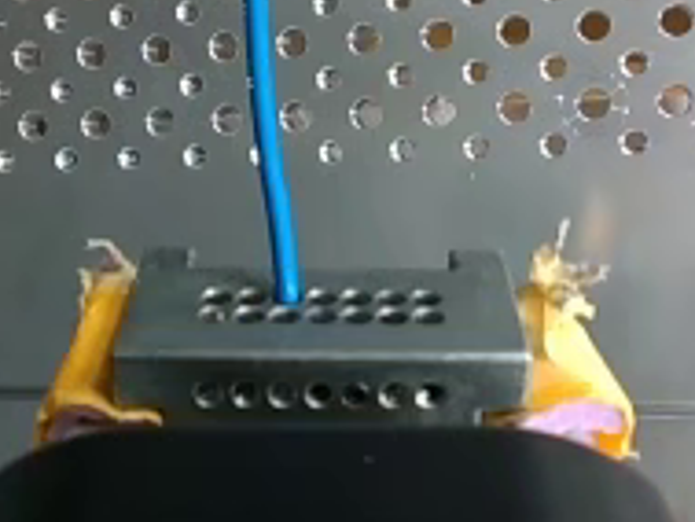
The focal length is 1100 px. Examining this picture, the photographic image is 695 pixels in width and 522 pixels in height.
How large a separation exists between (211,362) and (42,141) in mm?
225

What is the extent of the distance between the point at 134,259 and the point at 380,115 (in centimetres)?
8.3

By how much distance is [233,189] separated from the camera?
310mm

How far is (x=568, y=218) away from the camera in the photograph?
0.957ft

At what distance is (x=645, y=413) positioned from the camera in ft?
0.962

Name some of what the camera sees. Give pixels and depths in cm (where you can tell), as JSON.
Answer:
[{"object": "connector", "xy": [314, 362], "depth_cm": 11.3}, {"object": "blue cable", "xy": [266, 34]}]

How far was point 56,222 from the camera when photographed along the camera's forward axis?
1.059 ft

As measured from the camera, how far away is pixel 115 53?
0.312 meters

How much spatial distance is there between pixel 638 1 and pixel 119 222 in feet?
0.505

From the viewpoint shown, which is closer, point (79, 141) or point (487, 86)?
point (487, 86)

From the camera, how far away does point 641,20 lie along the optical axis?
283 millimetres

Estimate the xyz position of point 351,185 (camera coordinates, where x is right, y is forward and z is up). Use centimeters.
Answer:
(0.1, 30.3, 2.1)

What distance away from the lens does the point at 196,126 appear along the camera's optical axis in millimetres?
310

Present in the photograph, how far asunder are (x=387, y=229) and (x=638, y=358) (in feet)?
0.243

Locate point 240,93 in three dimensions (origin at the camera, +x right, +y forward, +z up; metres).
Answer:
(-0.030, 0.306, 0.046)

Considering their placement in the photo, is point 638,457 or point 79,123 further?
point 79,123

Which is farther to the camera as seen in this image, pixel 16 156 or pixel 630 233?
pixel 16 156

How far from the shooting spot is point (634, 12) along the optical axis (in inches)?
11.13
